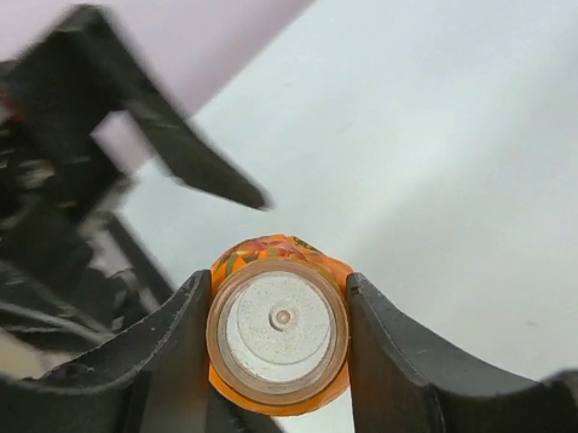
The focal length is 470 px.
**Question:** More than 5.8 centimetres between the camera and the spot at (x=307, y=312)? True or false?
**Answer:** True.

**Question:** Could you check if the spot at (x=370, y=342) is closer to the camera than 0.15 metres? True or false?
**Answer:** True.

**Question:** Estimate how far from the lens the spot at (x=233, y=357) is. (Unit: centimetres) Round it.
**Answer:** I'd estimate 13 centimetres.

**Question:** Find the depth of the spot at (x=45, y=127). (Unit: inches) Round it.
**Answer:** About 9 inches.

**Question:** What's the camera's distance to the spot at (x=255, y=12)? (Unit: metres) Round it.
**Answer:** Approximately 0.82 metres.

